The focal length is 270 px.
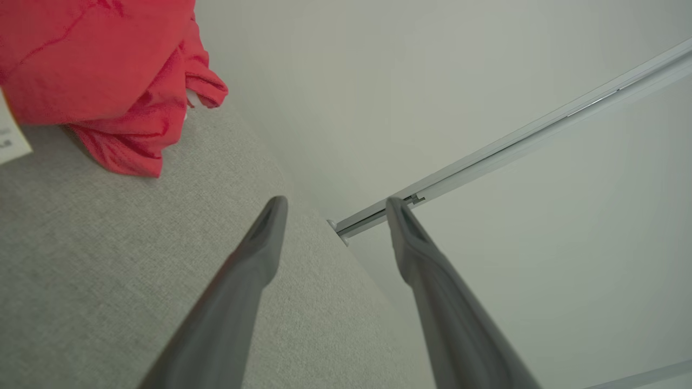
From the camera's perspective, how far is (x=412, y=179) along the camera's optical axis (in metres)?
0.710

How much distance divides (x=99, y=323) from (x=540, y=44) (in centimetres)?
79.4

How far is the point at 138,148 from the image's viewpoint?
0.640 ft

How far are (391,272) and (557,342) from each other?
2.247 feet

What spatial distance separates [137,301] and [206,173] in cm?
13.4

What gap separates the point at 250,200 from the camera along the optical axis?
0.992ft

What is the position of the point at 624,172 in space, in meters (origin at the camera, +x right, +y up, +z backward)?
(0.716, 0.042, -0.651)

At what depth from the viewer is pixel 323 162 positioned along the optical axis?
2.332ft

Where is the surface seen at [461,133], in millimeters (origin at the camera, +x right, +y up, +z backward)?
(283, 136, -648)

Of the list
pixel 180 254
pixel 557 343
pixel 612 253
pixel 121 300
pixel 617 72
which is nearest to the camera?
pixel 121 300

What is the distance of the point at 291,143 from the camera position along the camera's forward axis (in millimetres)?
696

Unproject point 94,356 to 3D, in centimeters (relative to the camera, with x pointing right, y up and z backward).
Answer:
(-13.5, -9.0, -13.3)

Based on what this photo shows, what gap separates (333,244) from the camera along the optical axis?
0.443 metres

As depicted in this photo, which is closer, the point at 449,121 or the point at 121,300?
the point at 121,300

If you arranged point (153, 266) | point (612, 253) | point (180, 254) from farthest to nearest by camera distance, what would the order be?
point (612, 253)
point (180, 254)
point (153, 266)

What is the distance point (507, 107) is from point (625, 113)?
282 millimetres

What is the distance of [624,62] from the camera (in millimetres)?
550

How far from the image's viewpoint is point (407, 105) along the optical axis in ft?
2.066

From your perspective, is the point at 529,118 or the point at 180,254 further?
the point at 529,118

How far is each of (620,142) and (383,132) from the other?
58.4 centimetres

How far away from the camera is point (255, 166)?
0.354 meters

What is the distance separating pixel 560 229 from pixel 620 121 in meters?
0.313

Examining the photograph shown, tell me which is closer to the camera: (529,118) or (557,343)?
(529,118)
